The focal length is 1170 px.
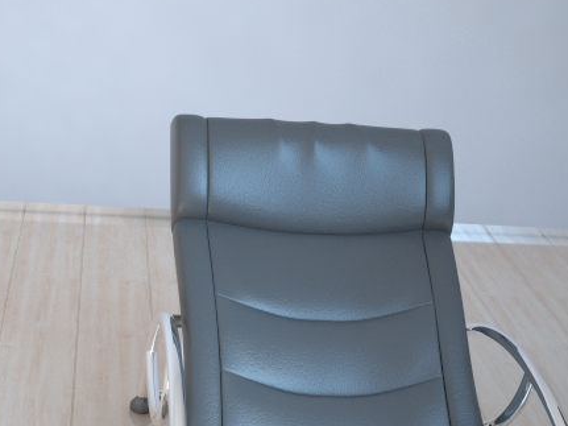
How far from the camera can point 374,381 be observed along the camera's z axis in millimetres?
2752

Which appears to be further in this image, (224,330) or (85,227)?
(85,227)

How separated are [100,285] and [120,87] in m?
0.89

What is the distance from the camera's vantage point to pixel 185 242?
2872mm

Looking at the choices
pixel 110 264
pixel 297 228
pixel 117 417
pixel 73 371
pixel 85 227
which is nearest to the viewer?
pixel 297 228

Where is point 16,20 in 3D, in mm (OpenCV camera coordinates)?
(-1053, -756, 4525)

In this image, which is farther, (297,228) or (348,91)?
(348,91)

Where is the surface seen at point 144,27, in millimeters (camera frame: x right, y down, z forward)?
(-557, -741, 4607)

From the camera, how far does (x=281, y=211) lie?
2971mm

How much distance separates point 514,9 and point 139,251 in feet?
5.97

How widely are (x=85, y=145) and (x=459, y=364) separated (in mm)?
2415

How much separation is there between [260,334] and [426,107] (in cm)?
236

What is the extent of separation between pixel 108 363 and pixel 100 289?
0.54 m

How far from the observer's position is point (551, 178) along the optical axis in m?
5.10

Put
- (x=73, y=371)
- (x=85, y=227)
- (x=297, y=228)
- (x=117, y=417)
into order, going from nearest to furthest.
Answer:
(x=297, y=228)
(x=117, y=417)
(x=73, y=371)
(x=85, y=227)

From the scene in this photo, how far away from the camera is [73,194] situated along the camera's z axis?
4823 millimetres

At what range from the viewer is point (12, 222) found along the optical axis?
4.69m

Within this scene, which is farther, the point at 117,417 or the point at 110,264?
the point at 110,264

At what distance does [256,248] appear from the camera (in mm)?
2922

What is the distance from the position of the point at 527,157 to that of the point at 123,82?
176cm

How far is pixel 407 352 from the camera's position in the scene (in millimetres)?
2782

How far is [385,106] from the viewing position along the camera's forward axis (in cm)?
487

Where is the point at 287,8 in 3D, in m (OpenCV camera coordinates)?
(0.02, -0.82, 4.66)
